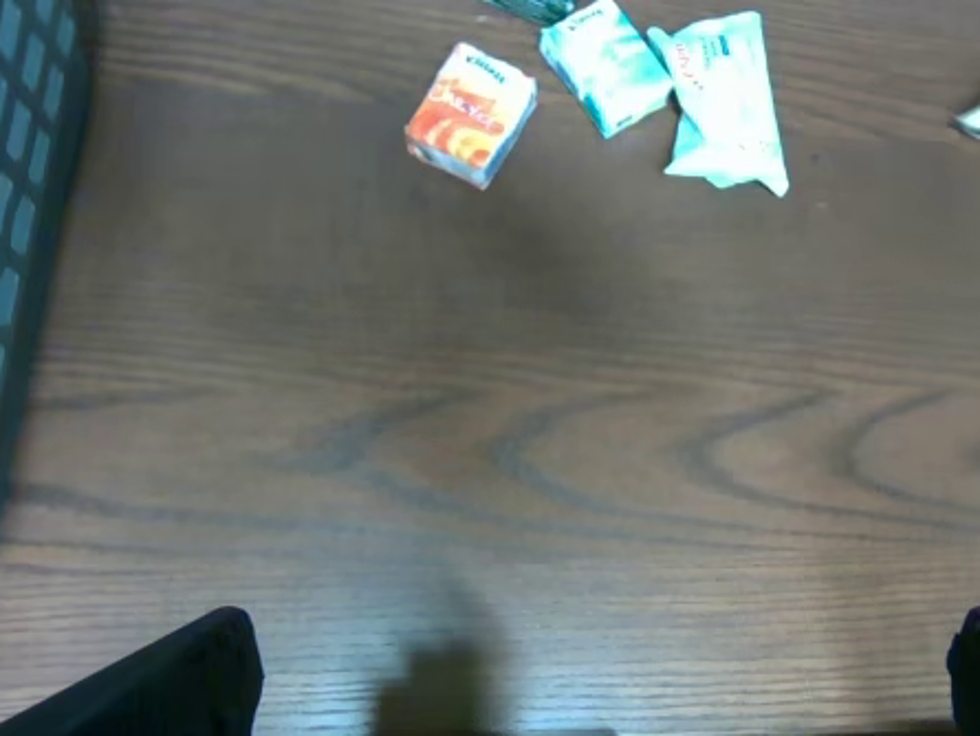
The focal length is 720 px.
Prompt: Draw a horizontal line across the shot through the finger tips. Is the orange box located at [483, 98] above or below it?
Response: Above.

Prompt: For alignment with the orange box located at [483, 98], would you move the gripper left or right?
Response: Left.

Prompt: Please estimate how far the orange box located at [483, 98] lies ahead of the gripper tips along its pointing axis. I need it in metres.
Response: 0.39 metres.

